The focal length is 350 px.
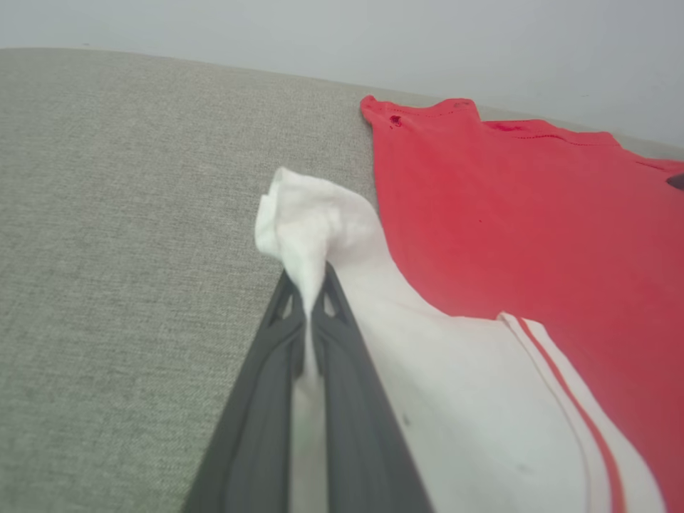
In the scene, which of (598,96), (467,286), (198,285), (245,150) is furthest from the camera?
(598,96)

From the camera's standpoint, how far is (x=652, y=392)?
5.99 inches

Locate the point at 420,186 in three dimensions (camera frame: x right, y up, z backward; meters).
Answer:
(0.051, 0.046, -0.228)

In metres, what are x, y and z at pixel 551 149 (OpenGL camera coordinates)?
(0.176, 0.090, -0.294)

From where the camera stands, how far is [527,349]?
0.510ft

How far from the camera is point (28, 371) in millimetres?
119

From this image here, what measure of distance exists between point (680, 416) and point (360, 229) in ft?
0.530

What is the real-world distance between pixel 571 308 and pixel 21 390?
241 millimetres

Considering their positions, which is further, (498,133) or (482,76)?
(482,76)

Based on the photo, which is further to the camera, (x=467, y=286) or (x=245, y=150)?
(x=245, y=150)

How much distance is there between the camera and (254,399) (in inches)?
2.43

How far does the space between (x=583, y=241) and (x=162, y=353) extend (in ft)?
0.783

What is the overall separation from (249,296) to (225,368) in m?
0.033

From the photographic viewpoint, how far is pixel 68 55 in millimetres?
306

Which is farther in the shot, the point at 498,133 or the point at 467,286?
the point at 498,133

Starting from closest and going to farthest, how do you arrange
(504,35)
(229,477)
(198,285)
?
1. (229,477)
2. (198,285)
3. (504,35)

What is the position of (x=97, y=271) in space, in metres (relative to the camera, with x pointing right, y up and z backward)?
(-0.108, -0.007, -0.148)

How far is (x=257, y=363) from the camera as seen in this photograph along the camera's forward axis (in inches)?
2.70

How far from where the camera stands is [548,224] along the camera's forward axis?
22.4cm

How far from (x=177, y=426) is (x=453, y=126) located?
0.926 ft

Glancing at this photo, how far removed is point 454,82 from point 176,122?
431 mm

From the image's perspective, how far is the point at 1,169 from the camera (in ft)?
0.588

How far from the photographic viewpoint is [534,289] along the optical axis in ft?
0.610
